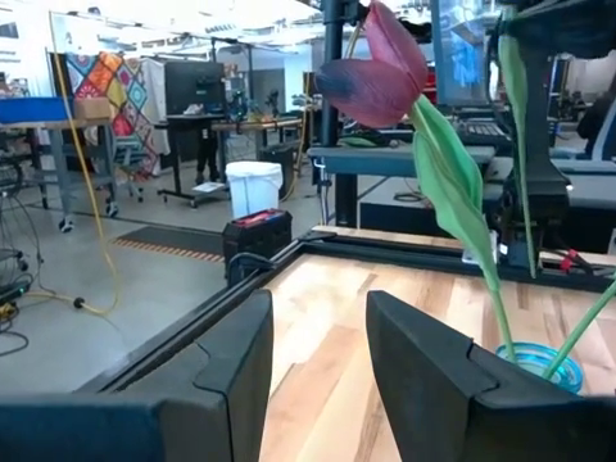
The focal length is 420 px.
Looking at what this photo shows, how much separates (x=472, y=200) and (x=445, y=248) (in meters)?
0.554

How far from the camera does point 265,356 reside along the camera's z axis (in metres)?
0.087

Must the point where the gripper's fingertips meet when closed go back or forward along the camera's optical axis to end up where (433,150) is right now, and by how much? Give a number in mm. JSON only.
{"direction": "forward", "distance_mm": 95}

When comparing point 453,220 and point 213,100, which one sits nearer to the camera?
point 453,220

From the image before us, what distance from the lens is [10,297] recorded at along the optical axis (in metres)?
2.380

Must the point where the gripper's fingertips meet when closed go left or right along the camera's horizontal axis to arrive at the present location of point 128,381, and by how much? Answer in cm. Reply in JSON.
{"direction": "left", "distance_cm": 18.4}

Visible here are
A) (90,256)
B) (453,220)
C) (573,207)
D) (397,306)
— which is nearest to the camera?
(397,306)

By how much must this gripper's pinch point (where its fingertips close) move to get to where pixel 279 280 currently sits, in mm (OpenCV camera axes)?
(-51, 60, 562)

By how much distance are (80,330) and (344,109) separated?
91.24 inches

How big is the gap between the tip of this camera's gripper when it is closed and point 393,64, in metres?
0.125

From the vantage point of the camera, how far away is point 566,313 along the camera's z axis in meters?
0.567

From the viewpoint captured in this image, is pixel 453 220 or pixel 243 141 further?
pixel 243 141

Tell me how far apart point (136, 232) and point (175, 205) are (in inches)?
34.30

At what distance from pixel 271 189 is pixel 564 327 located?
280.1cm

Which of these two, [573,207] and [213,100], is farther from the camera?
[213,100]

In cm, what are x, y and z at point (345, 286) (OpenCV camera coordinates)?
(5.8, 8.7, 65.1)

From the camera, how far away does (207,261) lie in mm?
2978

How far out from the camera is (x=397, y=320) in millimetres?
87

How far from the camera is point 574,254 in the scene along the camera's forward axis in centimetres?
66.9

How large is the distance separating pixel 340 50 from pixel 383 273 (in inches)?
27.68

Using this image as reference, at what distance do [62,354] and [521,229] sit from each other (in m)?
2.014

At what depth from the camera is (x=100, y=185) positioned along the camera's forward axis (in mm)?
4169

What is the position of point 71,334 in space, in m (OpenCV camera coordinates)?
(-1.214, 0.530, 2.044)

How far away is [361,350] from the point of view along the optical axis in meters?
0.482

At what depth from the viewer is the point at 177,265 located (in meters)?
2.906

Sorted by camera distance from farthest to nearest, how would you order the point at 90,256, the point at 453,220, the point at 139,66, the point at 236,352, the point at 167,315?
the point at 139,66, the point at 90,256, the point at 167,315, the point at 453,220, the point at 236,352

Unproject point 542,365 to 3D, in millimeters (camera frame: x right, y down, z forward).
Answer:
(144, 83, 262)
